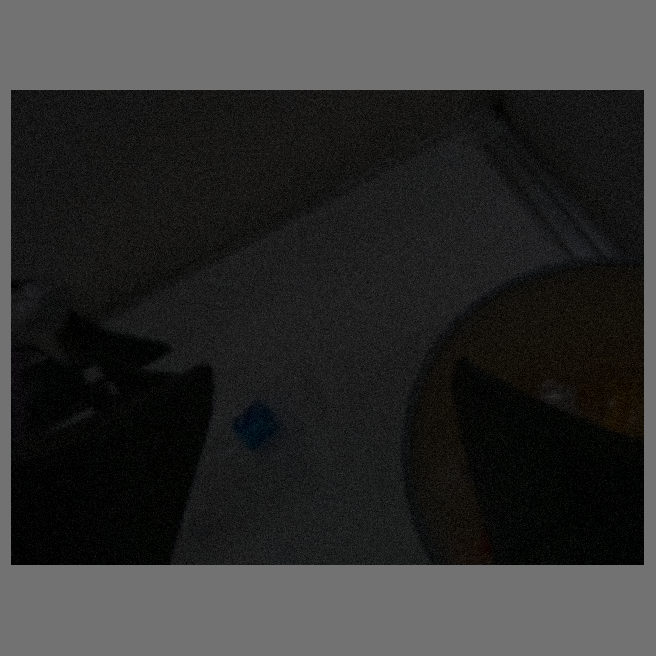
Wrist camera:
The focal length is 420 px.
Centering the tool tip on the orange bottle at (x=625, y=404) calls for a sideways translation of 230 mm to the right.
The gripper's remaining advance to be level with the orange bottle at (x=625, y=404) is 76 mm.
